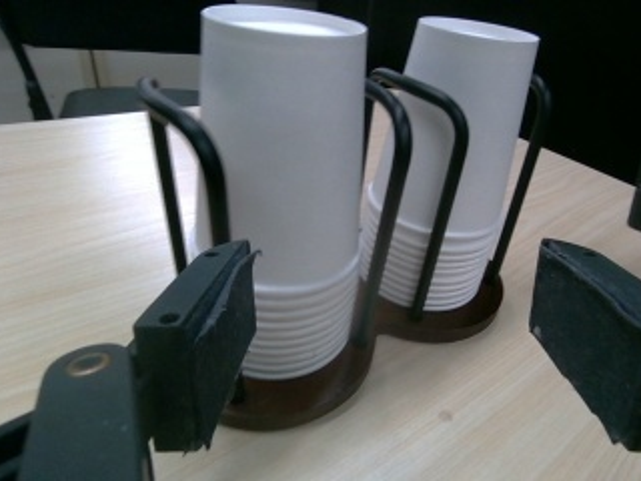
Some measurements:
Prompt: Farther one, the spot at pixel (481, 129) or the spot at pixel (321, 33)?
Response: the spot at pixel (481, 129)

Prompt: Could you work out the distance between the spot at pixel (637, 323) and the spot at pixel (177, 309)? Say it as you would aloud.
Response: seven centimetres

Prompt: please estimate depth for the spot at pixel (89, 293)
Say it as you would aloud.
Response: twenty-five centimetres

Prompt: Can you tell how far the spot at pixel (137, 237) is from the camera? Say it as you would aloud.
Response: thirty centimetres

